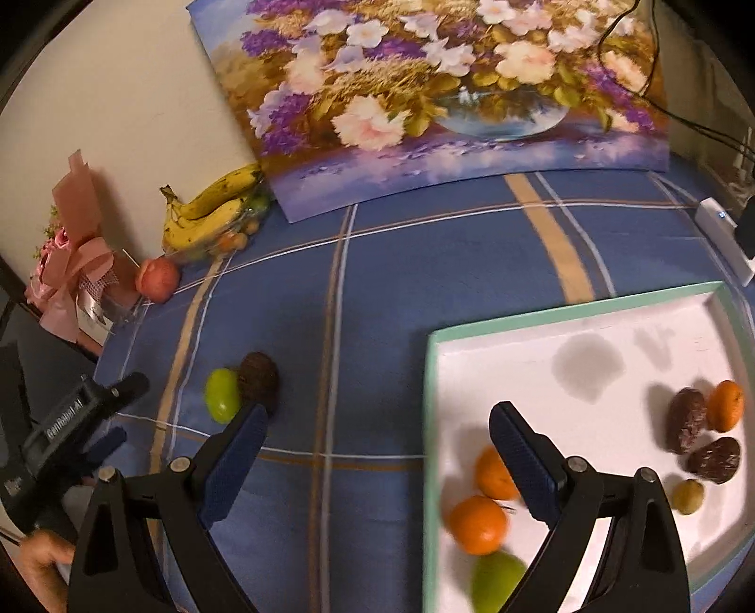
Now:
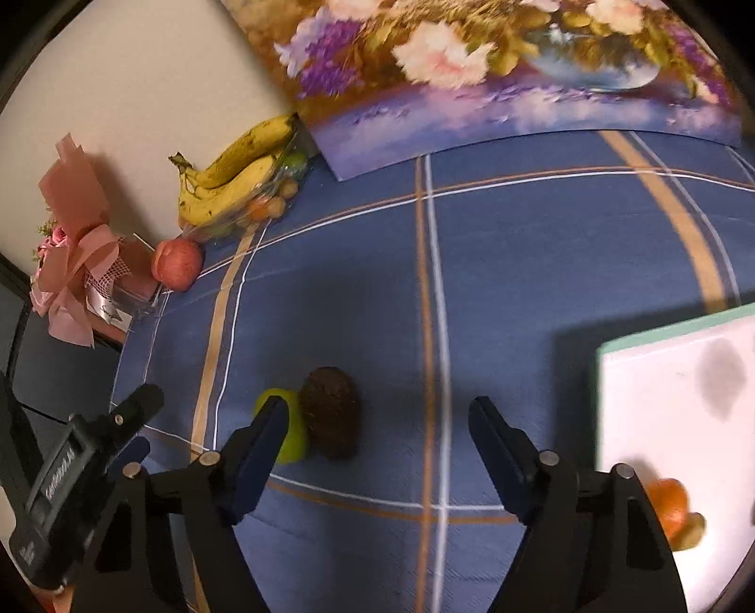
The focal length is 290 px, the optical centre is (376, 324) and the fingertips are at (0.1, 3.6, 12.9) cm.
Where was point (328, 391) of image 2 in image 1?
[255, 369]
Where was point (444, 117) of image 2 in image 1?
[369, 174]
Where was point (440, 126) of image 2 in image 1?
[365, 180]
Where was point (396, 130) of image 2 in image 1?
[332, 184]
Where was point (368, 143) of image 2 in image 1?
[311, 194]
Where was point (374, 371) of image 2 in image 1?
[290, 360]
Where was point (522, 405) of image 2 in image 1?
[387, 383]
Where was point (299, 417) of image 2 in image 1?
[236, 392]
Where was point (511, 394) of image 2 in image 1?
[379, 375]
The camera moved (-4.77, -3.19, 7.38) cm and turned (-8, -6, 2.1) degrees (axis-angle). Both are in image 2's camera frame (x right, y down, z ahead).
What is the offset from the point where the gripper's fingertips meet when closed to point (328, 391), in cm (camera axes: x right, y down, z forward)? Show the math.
Same point in image 1: (255, 369)
Lens distortion: small
With the camera's turn undone = (255, 369) rotated by (8, 6, -2.1) degrees = (291, 331)
Shift in y = 331 - 391 = -60 px
Pixels from centre = 331 - 324 = 7 px
Depth = (focal length × move down - pixels from centre × move ahead) / shift = (290 × (-3.19) - 7 × 7.38) / (-60) = (-925.1 - 51.66) / (-60) = -976.76 / (-60) = 16.3 cm
Right of the camera ≈ -2.8 cm
Down from the camera ≈ 3.9 cm
Offset = (right, down, depth) - fingertips = (-2.8, 3.9, 16.3) - (0.1, 3.6, 12.9) = (-2.9, 0.3, 3.4) cm
Would the fingertips close on that exact spot? no
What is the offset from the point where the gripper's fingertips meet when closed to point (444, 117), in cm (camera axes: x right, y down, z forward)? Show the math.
Same point in image 1: (369, 174)
Lens distortion: too large to triangulate
Estimated depth ≈ 21.7 cm
Right of the camera ≈ 6.5 cm
Down from the camera ≈ -19.5 cm
Offset = (right, down, depth) - fingertips = (6.5, -19.5, 21.7) - (0.1, 3.6, 12.9) = (6.4, -23.1, 8.8) cm
Would the fingertips close on that exact spot? no
